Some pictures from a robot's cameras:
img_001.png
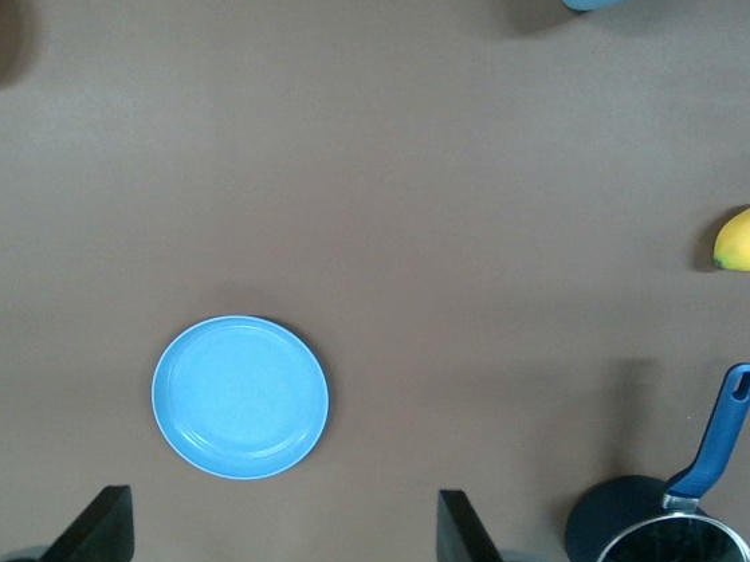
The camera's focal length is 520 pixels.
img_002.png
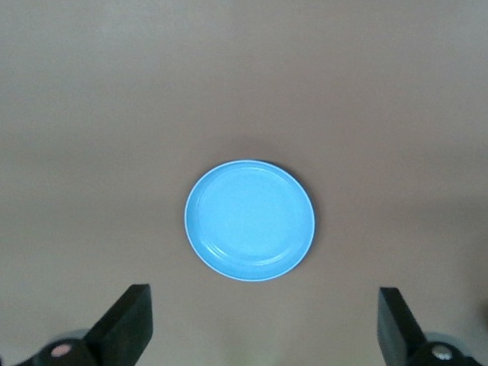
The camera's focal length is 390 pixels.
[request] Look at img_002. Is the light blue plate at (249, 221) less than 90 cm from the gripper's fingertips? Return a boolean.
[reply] true
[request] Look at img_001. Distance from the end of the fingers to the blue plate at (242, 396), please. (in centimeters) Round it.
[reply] 45
